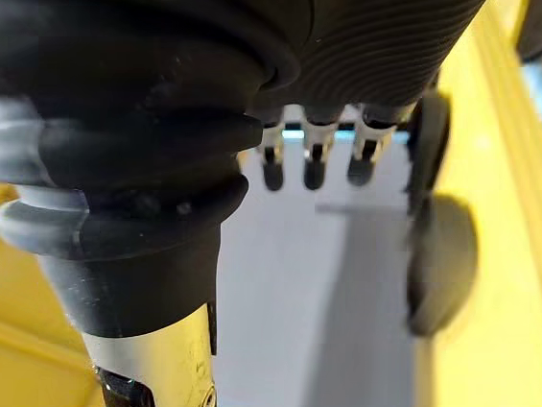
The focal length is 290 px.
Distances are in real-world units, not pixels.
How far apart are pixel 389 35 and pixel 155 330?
94 mm

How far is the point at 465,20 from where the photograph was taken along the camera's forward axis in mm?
72

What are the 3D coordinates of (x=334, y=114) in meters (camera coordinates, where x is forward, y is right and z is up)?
(0.136, 0.029, 0.041)

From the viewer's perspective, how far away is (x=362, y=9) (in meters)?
0.07

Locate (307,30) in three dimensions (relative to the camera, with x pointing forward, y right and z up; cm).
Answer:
(6.4, 0.8, 3.7)

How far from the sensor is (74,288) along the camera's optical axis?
0.07 metres

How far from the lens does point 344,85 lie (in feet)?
0.29

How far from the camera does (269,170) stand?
16.9cm

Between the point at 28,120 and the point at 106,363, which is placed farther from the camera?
the point at 106,363

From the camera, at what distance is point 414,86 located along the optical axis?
0.09 metres

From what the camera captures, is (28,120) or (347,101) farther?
(347,101)

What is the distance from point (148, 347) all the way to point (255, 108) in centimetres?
8.3

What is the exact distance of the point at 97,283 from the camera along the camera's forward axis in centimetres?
6.5

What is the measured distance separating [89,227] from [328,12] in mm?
66

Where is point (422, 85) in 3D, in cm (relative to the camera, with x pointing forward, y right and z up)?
(9.2, 4.8, 3.7)

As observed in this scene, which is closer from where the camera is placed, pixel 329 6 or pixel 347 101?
pixel 329 6

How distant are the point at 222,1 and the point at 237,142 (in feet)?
0.08

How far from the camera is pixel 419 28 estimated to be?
0.231ft

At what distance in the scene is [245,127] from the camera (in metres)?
0.07

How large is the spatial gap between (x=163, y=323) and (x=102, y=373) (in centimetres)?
2.5

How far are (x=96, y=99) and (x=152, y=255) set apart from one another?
1.30 inches
